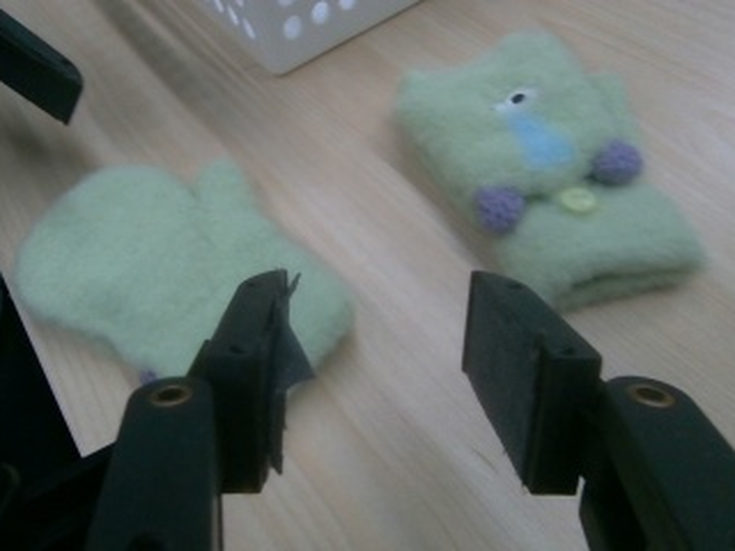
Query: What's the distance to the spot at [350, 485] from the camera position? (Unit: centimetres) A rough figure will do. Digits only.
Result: 14
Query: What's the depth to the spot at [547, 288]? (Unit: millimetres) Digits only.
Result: 153
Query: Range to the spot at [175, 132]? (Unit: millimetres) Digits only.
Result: 222
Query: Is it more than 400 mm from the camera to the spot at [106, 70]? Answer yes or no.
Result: No.
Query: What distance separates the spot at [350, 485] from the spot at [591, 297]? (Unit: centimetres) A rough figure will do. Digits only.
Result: 9
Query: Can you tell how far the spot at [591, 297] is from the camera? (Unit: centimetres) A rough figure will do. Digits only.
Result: 16
